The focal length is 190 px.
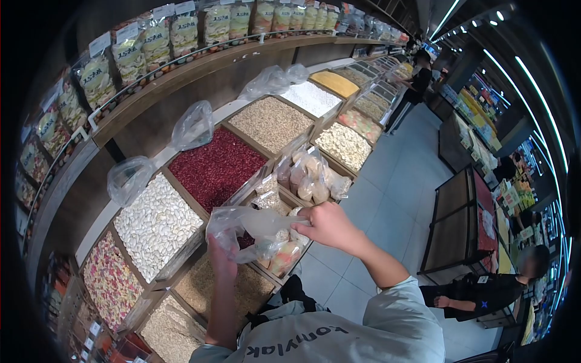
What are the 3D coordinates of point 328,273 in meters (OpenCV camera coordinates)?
(0.282, 0.770, 1.645)

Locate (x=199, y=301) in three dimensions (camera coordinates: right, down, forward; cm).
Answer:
(-40.7, 43.7, 57.7)

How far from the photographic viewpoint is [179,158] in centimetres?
62.8

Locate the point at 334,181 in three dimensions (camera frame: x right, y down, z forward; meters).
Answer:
(0.174, -0.061, 0.921)

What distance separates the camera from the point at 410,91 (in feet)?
7.080

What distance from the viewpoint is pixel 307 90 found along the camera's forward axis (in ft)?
3.505

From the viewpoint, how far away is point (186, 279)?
591 mm

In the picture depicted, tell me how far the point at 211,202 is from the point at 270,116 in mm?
501

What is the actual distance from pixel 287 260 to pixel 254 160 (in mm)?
421

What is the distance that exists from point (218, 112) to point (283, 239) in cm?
71.3

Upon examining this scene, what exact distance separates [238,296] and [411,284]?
60.8cm

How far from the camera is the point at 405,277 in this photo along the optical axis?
365 mm

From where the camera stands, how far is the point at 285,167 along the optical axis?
887mm

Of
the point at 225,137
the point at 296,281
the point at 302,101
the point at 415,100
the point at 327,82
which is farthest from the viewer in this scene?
the point at 415,100

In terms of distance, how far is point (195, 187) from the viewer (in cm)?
60.0

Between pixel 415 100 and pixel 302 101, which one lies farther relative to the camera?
pixel 415 100

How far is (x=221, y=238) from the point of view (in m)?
0.448

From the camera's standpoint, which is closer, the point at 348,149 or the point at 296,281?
the point at 348,149

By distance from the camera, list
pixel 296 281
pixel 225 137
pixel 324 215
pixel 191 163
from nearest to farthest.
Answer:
1. pixel 324 215
2. pixel 191 163
3. pixel 225 137
4. pixel 296 281

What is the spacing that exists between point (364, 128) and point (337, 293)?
146.5 cm

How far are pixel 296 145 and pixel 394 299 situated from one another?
2.508 ft

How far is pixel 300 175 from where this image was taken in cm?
88.8

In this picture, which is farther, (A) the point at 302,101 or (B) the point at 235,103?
(A) the point at 302,101
